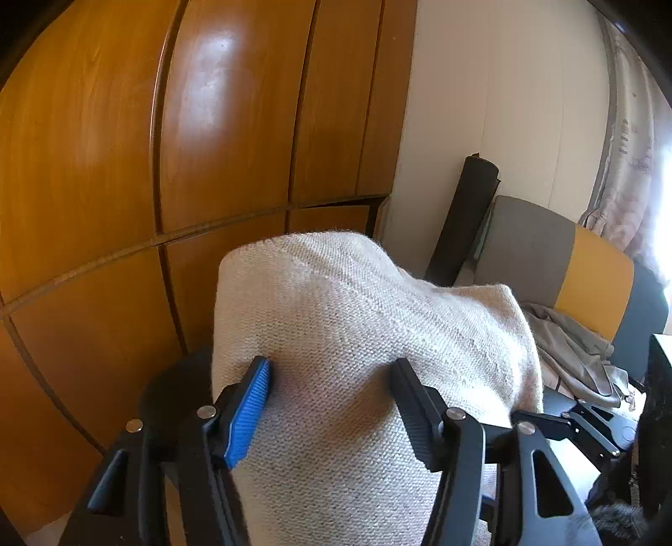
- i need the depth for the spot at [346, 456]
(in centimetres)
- 9.2 centimetres.
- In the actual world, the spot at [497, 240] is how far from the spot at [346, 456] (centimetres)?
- 103.3 centimetres.
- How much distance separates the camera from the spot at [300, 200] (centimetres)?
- 70.1 centimetres.
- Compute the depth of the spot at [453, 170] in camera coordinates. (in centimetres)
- 101.0 centimetres.
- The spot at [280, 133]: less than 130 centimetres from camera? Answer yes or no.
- Yes.
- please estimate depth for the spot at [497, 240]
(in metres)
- 0.852 metres.
